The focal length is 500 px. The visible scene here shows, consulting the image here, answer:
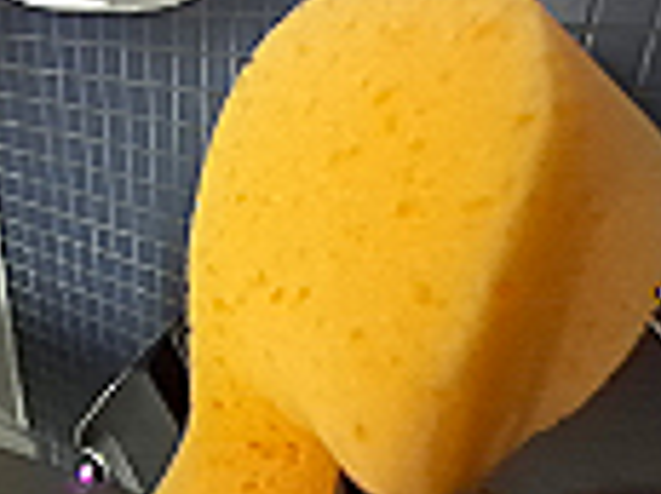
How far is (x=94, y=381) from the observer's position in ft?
3.516

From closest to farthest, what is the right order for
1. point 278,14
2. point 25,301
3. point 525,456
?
1. point 525,456
2. point 278,14
3. point 25,301

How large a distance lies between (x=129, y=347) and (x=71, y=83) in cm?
50.3

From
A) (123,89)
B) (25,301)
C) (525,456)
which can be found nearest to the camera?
(525,456)

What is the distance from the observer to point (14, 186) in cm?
100.4

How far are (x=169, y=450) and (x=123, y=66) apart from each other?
58.3 centimetres

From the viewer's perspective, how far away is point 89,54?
808mm

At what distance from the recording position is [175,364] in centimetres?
54.8

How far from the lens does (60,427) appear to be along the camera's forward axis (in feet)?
3.938

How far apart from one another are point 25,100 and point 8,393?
74.2 centimetres

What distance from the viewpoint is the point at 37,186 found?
3.181 ft

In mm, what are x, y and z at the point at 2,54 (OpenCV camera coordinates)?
(-615, -362, 909)

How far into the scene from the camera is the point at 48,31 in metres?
0.837

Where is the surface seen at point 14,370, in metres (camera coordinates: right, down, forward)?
(-0.788, 0.308, 1.213)

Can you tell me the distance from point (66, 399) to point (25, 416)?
8.80 inches

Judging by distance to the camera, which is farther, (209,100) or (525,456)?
(209,100)

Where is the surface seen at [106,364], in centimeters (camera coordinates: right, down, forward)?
(-47.1, 24.8, 103.2)

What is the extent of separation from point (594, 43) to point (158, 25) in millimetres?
574

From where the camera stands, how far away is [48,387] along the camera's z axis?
117.1cm

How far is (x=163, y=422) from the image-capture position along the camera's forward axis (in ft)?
1.743

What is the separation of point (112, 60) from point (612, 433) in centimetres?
82.0

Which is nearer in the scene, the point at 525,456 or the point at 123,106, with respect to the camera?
the point at 525,456
